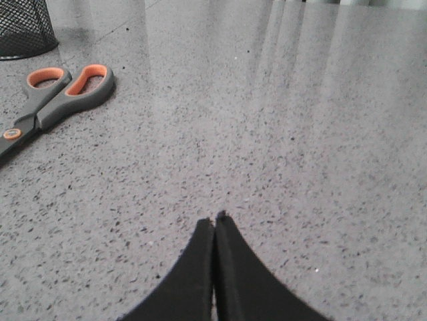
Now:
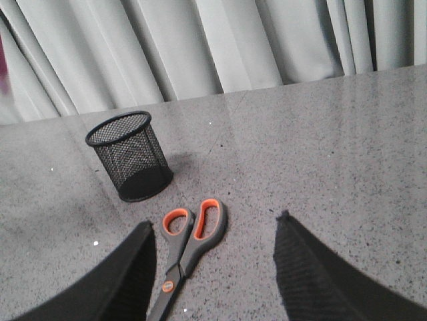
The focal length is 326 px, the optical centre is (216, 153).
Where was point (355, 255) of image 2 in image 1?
[250, 129]
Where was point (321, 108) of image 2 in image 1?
[246, 18]
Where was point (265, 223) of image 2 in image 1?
[159, 96]
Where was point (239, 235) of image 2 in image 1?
[125, 102]
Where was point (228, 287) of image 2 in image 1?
[96, 145]
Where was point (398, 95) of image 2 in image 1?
[322, 21]
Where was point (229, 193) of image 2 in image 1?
[123, 68]
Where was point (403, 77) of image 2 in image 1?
[329, 10]
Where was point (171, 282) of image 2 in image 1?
[17, 130]
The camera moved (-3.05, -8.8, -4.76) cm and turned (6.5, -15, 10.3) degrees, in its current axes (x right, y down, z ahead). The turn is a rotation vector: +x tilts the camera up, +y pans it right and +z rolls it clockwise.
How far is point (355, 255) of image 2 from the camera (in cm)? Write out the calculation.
In image 1: (250, 129)
Lens distortion: small
With the camera's turn undone = (250, 129) rotated by (-6.5, 15, -10.3) degrees = (338, 152)
Shift in y = 152 - 255 = -103 px
Pixels from centre = 152 - 153 = -1 px
Depth = (focal length · move down - pixels from centre · move ahead) / shift = (326 · (-8.8) - (-1) · (-4.76)) / (-103) = (-2868.8 - 4.76) / (-103) = -2873.56 / (-103) = 27.9 cm
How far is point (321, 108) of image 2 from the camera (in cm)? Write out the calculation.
In image 1: (246, 18)
Lens distortion: small
With the camera's turn undone = (246, 18) rotated by (-6.5, 15, -10.3) degrees = (310, 43)
Shift in y = 43 - 108 = -65 px
Pixels from centre = 43 - 153 = -110 px
Depth = (focal length · move down - pixels from centre · move ahead) / shift = (326 · (-8.8) - (-110) · (-4.76)) / (-65) = (-2868.8 - 523.6) / (-65) = -3392.4 / (-65) = 52.2 cm
